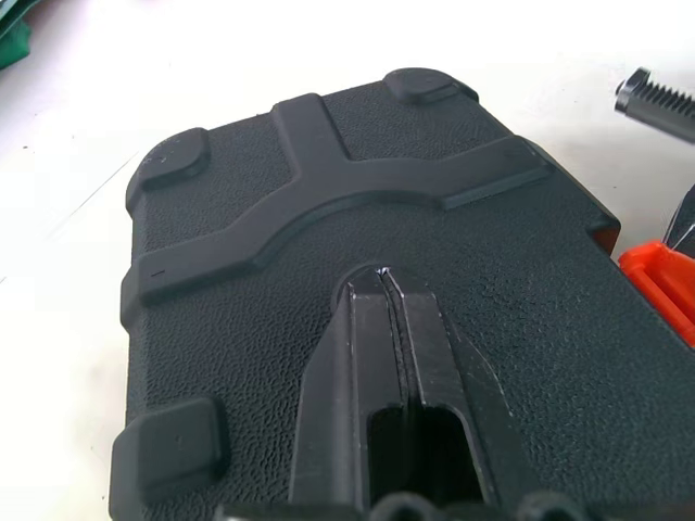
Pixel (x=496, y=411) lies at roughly 6 centimeters from the camera.
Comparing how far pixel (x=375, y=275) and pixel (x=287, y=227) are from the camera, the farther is pixel (x=287, y=227).
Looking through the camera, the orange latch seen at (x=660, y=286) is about 10 centimeters away.
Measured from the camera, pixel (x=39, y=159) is 27 centimeters away.
